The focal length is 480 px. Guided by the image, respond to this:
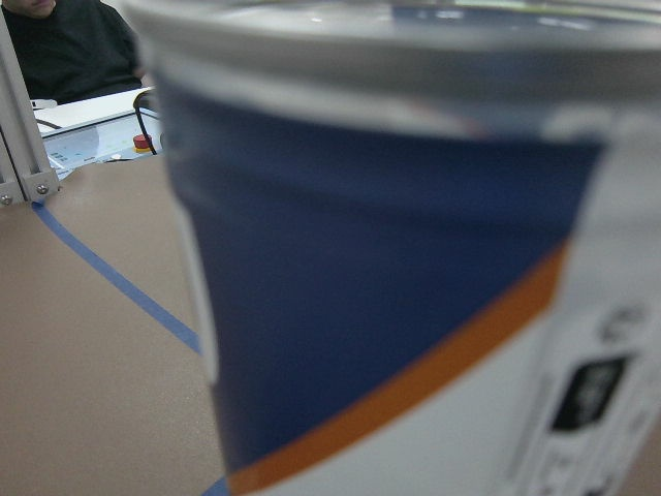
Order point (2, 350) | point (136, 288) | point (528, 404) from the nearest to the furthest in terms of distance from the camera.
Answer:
point (528, 404)
point (2, 350)
point (136, 288)

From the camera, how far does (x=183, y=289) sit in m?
0.355

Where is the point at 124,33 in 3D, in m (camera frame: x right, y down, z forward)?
(-0.666, -0.700, 1.546)

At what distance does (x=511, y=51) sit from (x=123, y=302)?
29.4cm

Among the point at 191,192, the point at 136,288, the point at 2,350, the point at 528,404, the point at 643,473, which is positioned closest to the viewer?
the point at 528,404

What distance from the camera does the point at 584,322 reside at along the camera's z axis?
0.139 meters

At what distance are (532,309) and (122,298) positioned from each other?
0.981ft

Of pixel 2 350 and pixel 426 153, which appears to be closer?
pixel 426 153

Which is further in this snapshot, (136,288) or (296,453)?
(136,288)

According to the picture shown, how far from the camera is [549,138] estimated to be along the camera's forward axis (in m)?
0.136

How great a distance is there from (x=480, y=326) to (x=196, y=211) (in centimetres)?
11.9

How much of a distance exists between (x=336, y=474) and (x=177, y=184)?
14.5cm

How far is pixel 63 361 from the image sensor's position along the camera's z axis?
0.962 ft

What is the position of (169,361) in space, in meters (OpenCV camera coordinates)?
(-0.099, 0.068, 0.295)

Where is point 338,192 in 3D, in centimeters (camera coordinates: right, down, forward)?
(0.2, -1.6, 13.8)

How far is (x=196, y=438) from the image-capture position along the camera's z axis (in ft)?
0.816

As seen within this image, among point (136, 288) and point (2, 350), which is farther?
point (136, 288)

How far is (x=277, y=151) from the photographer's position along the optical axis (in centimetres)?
15.9

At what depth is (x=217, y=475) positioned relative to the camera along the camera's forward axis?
0.758 feet

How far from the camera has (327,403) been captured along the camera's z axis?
135mm

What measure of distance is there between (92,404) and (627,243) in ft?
0.881

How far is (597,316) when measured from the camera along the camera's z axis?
0.468 feet

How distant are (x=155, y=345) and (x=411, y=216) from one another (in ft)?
0.762
